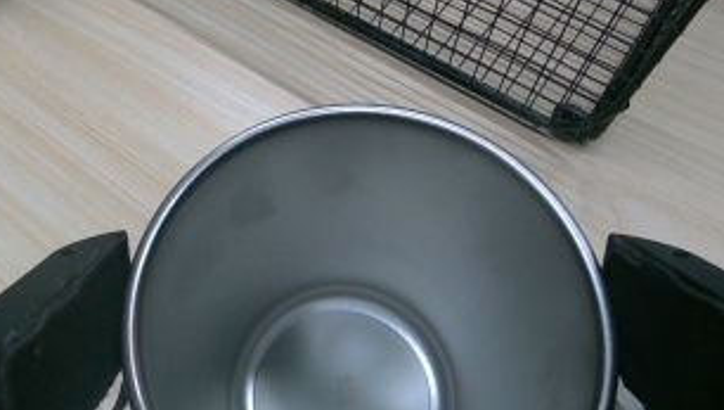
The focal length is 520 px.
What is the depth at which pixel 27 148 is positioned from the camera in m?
0.22

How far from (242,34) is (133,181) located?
0.10 m

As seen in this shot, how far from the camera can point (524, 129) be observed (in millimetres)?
246

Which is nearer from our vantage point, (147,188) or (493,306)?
(493,306)

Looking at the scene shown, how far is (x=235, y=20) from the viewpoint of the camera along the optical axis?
26.9 centimetres

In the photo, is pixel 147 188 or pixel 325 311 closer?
pixel 325 311

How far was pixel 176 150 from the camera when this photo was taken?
0.734 feet

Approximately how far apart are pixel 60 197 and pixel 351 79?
0.467 ft

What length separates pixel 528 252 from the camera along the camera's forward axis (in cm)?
9.6

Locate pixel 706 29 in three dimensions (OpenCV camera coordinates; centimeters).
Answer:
(18.2, -9.3, 29.1)

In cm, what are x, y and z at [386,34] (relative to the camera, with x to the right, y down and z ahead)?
(1.2, -8.5, 26.1)

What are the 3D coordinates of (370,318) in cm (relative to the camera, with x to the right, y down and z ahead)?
(0.2, 2.6, 11.8)

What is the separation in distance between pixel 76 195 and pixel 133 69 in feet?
0.24

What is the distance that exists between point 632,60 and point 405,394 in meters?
0.16

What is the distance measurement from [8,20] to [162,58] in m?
0.09

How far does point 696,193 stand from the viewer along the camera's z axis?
0.24 metres

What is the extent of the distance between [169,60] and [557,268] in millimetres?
221

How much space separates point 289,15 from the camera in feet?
0.89

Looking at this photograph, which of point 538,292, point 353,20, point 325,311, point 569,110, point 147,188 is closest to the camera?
point 538,292

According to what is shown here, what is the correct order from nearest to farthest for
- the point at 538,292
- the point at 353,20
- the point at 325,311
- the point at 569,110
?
1. the point at 538,292
2. the point at 325,311
3. the point at 569,110
4. the point at 353,20

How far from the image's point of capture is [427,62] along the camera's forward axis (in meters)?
0.26

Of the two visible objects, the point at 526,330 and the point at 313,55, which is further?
the point at 313,55

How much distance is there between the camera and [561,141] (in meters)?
0.24
